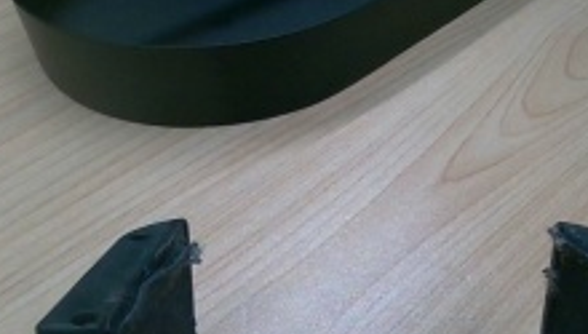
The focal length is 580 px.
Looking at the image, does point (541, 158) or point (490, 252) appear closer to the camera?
point (490, 252)

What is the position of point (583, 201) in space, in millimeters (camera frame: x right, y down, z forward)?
(87, 10, 169)

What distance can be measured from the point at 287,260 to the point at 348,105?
0.071 metres

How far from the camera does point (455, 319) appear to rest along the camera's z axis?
14.3cm

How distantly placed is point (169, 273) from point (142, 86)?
11.9 centimetres

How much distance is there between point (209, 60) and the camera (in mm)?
186

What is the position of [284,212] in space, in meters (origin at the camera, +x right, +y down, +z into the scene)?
(-0.003, 0.014, 0.173)

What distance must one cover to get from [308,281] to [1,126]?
12.7 cm

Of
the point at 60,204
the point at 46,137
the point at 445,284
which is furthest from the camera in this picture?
the point at 46,137

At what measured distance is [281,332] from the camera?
5.63 inches

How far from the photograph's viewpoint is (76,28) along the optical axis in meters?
0.248

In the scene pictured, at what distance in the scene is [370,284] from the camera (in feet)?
0.500

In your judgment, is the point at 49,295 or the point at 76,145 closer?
the point at 49,295

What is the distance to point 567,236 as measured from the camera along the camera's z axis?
0.092 m

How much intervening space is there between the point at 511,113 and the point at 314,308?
104 mm

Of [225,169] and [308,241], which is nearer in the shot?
[308,241]

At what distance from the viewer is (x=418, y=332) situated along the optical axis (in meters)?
0.141

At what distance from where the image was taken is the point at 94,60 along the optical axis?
0.194 meters

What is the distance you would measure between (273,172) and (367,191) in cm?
3.0

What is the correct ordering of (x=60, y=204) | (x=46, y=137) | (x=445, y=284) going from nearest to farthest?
(x=445, y=284)
(x=60, y=204)
(x=46, y=137)

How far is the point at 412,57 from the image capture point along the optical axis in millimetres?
227

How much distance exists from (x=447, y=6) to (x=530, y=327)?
142 millimetres

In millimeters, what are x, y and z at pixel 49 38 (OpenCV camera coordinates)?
(-81, -42, 200)
